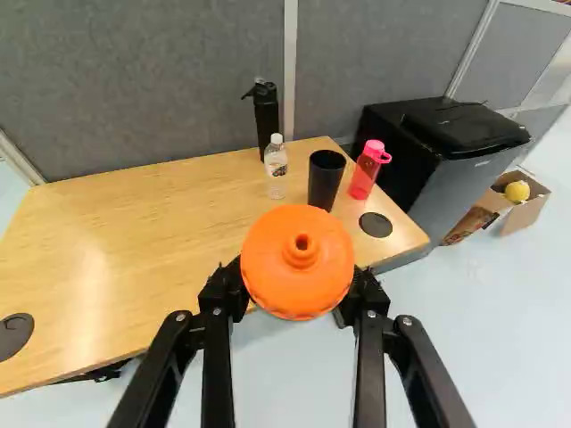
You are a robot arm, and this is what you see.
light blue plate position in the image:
Light blue plate not found.
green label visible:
Nope.
the bottle label camera range (mm):
544
